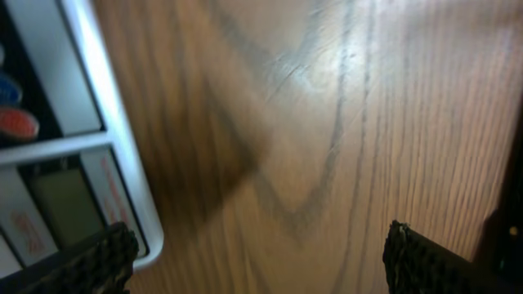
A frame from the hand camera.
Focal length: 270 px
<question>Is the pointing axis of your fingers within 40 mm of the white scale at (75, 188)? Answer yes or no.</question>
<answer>No.</answer>
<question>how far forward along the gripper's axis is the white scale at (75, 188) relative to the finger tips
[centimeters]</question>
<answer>3.2 cm.</answer>
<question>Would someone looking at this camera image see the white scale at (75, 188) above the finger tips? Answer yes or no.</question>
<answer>Yes.</answer>
